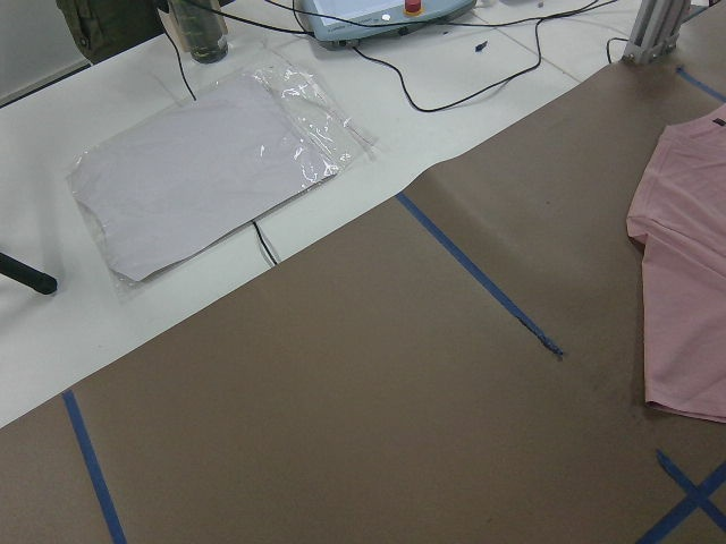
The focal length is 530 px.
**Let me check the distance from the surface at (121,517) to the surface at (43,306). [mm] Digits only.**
371

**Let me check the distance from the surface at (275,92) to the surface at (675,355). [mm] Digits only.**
707

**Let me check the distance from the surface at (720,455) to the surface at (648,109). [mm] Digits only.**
415

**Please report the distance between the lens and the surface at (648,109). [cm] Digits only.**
64.2

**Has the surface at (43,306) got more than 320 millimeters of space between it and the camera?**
yes

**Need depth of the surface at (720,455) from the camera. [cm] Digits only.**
42.5

